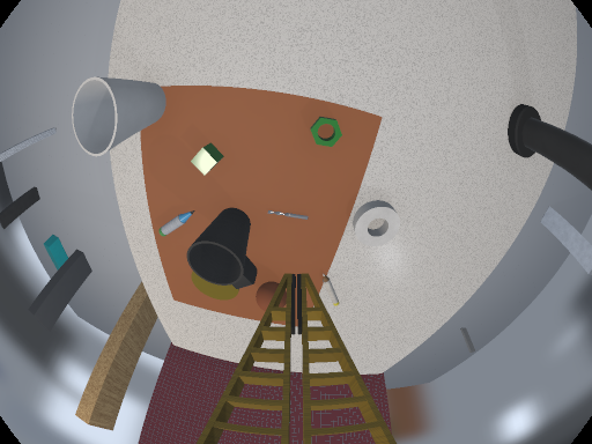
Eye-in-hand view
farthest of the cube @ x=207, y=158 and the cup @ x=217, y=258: cup
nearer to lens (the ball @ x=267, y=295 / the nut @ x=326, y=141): nut
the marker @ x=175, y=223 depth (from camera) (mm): 314
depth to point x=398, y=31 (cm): 17.0
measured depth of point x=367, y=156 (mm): 263
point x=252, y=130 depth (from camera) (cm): 25.1
